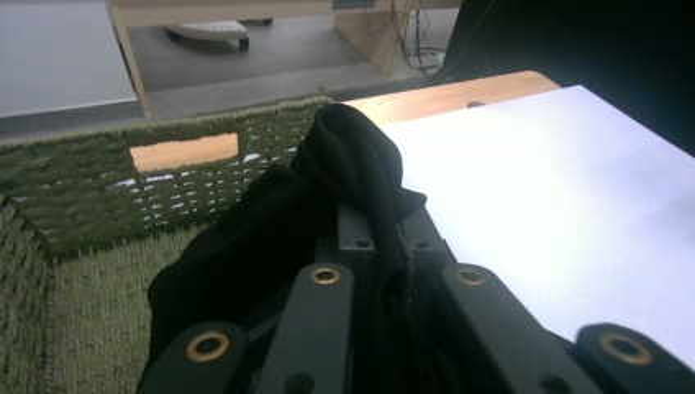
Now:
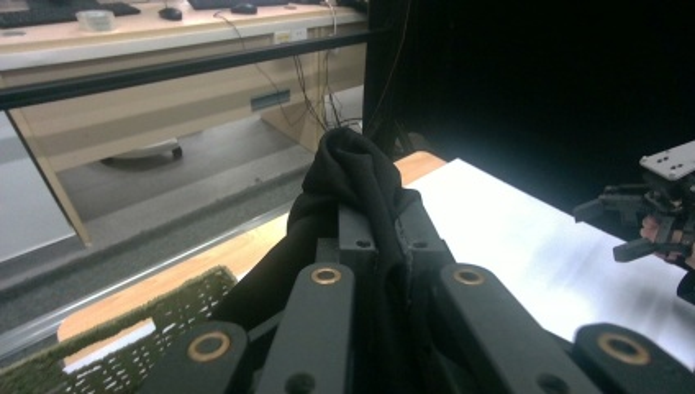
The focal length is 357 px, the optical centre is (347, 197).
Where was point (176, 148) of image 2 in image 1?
[243, 38]
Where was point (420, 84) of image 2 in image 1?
[525, 14]
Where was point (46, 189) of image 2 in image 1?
[116, 44]
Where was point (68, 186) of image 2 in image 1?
[134, 54]
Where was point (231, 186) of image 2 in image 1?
[293, 89]
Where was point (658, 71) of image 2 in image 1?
out of view
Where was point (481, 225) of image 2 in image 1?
[601, 158]
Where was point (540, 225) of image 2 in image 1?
[676, 175]
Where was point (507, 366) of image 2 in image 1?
on the gripper
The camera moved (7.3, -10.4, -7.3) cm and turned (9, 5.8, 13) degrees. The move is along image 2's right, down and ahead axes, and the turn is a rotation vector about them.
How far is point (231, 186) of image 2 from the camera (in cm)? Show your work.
Same point in image 1: (293, 89)
Lens distortion: small
With the camera's turn undone = (293, 89) rotated by (-9, -5.8, -13) degrees = (241, 164)
Shift in y = 164 - 186 = -22 px
Pixels from centre = 164 - 197 = -33 px
Depth = (focal length · move down - pixels from centre · move ahead) / shift = (357 · (-10.4) - (-33) · (-7.3)) / (-22) = (-3712.8 - 240.9) / (-22) = -3953.7 / (-22) = 179.7 cm
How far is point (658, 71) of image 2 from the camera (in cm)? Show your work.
Same point in image 1: out of view, so can't triangulate
Estimated depth ≈ 101.8 cm
